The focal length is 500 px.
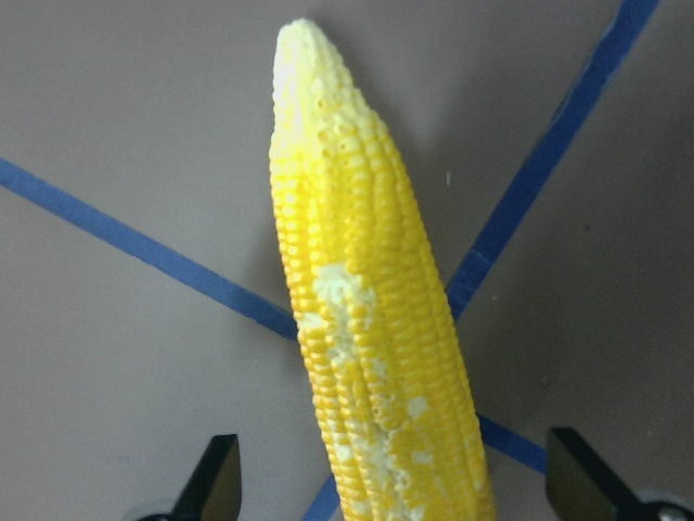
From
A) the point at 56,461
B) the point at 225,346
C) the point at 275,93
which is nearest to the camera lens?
the point at 275,93

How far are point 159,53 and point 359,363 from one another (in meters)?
0.12

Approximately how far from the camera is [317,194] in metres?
0.14

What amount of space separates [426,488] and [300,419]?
68 millimetres

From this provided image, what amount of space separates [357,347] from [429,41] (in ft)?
0.33

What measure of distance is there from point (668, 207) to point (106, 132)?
0.647 feet

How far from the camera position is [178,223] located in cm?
18.7

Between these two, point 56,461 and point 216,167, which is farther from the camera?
point 56,461

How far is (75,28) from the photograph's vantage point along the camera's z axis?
17.3 cm

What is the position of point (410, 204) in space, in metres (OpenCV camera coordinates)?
(0.017, -0.017, 0.145)

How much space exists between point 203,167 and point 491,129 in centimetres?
10.2

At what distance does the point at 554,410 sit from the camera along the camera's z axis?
0.19 meters

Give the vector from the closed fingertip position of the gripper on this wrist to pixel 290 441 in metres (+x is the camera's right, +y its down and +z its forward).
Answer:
(-0.037, 0.015, 0.044)

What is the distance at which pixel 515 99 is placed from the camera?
0.17 metres

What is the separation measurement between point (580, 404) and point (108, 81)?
0.21 metres

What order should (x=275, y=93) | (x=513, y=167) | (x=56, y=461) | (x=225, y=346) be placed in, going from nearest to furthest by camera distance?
(x=275, y=93), (x=513, y=167), (x=225, y=346), (x=56, y=461)

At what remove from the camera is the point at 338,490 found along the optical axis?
16.1cm

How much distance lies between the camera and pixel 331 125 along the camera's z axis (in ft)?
0.44

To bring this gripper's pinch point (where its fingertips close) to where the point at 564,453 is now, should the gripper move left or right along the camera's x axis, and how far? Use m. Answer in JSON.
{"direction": "right", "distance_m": 0.044}

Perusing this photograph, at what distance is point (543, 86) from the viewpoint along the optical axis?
164mm

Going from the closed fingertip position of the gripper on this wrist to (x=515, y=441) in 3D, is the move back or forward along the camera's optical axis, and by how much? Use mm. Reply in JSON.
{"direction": "forward", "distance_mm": 34}

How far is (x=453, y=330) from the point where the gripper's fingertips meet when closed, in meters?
0.04

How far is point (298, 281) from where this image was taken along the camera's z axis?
14.4cm

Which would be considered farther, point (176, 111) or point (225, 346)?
point (225, 346)

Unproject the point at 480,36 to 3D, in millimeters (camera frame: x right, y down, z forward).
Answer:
(42, -73, 162)

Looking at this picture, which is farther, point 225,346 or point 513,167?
point 225,346

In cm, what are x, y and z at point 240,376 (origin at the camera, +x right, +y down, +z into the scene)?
(-4.4, 4.5, 20.0)
